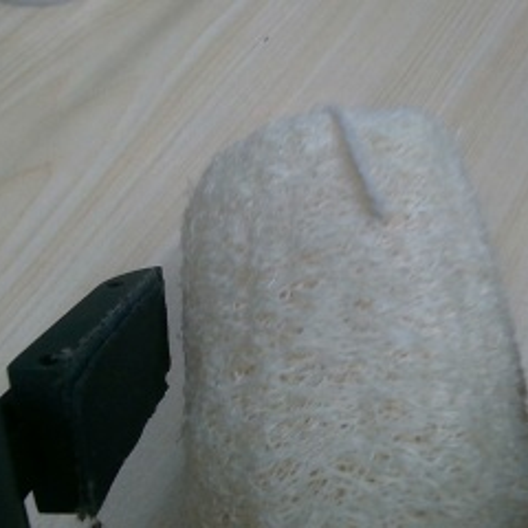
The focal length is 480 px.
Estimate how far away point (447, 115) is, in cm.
16.0
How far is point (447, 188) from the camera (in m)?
0.08
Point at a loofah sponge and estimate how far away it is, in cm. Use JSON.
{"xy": [359, 425], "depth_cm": 6.5}
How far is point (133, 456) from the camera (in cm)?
11.8
